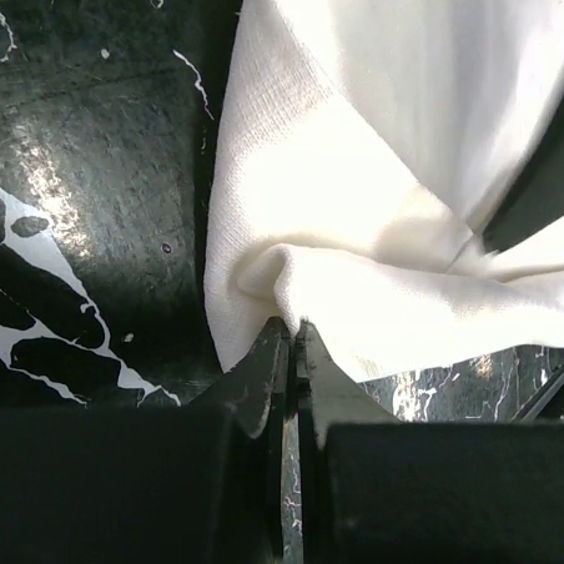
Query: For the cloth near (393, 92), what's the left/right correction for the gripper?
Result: right: 34 mm
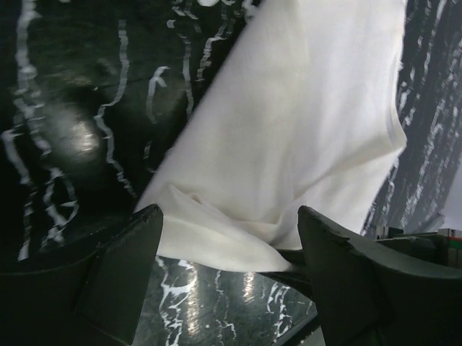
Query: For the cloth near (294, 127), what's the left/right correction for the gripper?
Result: right: 46 mm
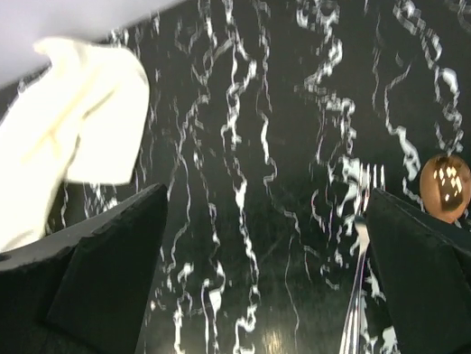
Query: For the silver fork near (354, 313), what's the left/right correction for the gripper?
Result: right: 77 mm
